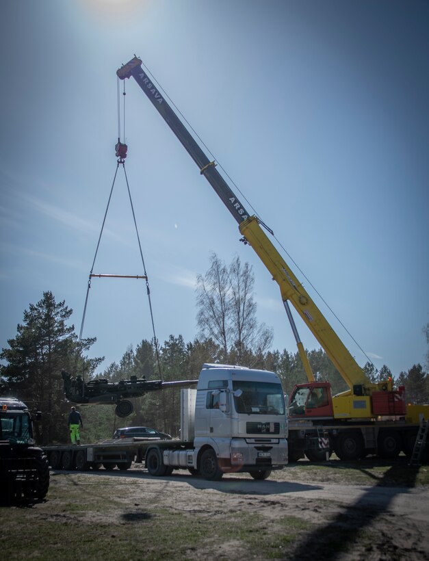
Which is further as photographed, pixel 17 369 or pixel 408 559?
pixel 17 369

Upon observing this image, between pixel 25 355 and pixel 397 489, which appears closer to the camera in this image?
pixel 397 489

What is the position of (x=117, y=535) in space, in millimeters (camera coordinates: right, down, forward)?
(-1387, 3638, 7199)

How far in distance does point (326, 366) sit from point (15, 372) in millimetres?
47163

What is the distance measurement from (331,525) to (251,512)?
167 cm

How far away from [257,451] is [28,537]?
7840 millimetres

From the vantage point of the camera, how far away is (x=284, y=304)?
2006 cm

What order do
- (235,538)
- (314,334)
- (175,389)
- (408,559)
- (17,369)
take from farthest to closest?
(175,389), (17,369), (314,334), (235,538), (408,559)

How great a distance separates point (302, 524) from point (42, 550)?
3713 millimetres

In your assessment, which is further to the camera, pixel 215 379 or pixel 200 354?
pixel 200 354

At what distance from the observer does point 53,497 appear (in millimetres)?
11242

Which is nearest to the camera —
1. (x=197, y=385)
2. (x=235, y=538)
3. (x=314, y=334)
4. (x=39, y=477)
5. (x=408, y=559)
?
(x=408, y=559)

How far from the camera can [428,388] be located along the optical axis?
6506cm

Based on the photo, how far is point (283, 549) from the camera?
20.6ft

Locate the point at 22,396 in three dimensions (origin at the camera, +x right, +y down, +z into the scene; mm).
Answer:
(-14606, 8810, 38312)

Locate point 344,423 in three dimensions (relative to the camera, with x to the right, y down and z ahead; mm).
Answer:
(5115, 5640, 19844)

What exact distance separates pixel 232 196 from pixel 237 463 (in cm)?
1124

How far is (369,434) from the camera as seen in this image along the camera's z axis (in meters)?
19.6

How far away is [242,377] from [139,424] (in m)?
53.0

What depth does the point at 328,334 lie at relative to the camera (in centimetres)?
1922

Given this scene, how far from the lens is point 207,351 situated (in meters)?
38.6

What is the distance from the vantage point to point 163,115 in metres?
22.1

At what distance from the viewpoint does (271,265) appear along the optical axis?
794 inches
